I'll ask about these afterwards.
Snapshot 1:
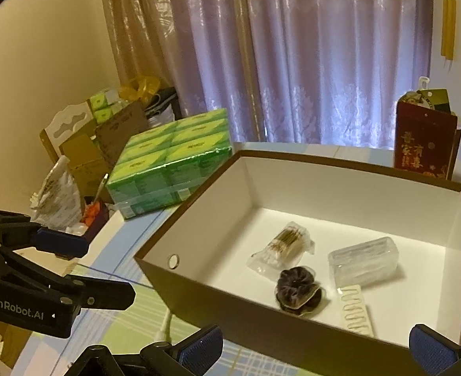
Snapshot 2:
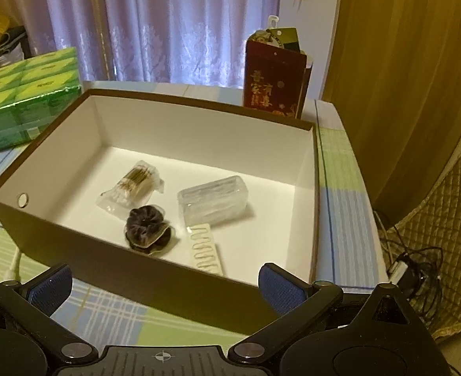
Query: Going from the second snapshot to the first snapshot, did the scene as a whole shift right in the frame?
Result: yes
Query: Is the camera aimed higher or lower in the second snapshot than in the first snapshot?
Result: lower
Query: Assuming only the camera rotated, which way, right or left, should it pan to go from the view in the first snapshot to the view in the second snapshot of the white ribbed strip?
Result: right
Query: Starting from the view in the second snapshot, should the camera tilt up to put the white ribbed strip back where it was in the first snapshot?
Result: yes
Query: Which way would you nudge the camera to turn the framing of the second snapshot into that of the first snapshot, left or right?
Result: left
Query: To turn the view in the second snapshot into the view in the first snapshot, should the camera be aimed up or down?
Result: up
